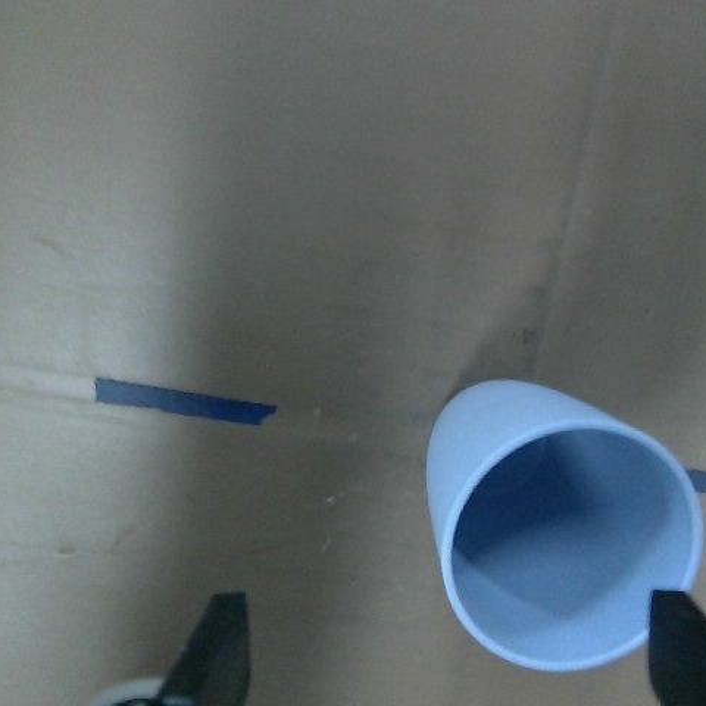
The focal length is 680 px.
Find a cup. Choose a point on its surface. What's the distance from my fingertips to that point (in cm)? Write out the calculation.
Where the fingertips would meet: pixel (452, 600), depth ≈ 16.0 cm
Cup: pixel (567, 515), depth ≈ 27.4 cm
Ahead = object depth - fingertip depth = 27.4 - 16.0 = 11.4 cm
Right of the fingertips ≈ 5.5 cm
Down from the fingertips ≈ 0.7 cm
Total distance = sqrt(ahead^2 + right^2 + down^2) = sqrt(11.4^2 + 5.5^2 + 0.7^2) = 12.7 cm
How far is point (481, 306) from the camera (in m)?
0.29
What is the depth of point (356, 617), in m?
0.31
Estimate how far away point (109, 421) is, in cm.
28.4
